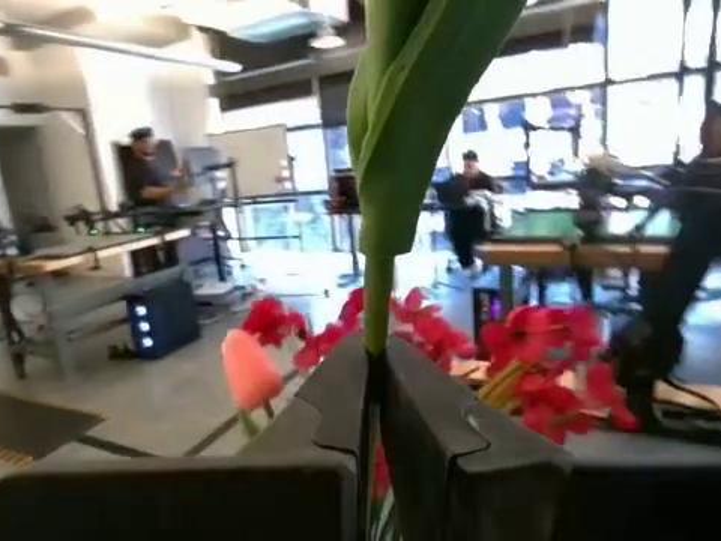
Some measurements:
Straight-line distance, the point at (45,433) to the point at (266,194)?
[A] 3.28 metres
[B] 1.71 metres
Answer:
A
Depth to the point at (17,349), please.
[A] 1.55 metres
[B] 3.07 metres
Answer:
B
At what distance from the camera does the point at (594,77) appear?
[A] 4.13 metres
[B] 2.40 metres
Answer:
A
